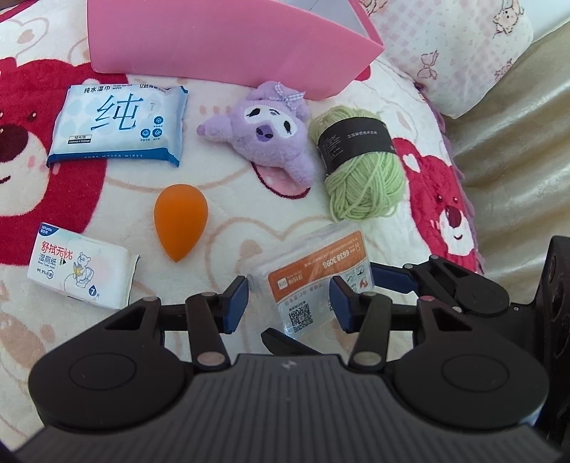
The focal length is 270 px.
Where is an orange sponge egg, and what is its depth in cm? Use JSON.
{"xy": [180, 221], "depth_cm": 17.2}
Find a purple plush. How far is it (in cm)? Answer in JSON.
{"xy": [271, 139], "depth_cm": 22.1}
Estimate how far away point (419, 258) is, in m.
0.30
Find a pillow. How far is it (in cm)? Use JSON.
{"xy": [463, 53], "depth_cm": 38.4}
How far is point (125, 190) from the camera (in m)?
0.18
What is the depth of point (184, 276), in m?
0.18
